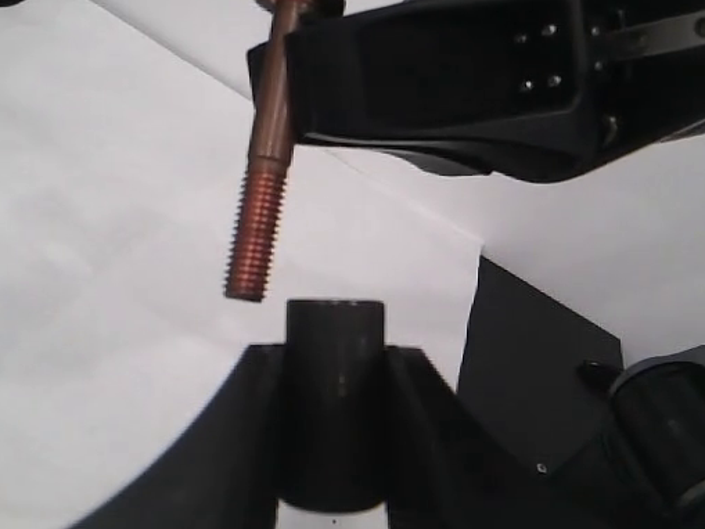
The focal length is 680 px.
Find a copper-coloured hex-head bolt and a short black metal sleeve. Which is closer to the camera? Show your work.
Copper-coloured hex-head bolt: at (261, 172), depth ≈ 13.6 cm
Short black metal sleeve: at (335, 417), depth ≈ 10.5 cm
Compare the depths: 10.5 < 13.6
Closer: short black metal sleeve
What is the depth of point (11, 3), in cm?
73.9
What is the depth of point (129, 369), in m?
0.443
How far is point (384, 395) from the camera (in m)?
0.110
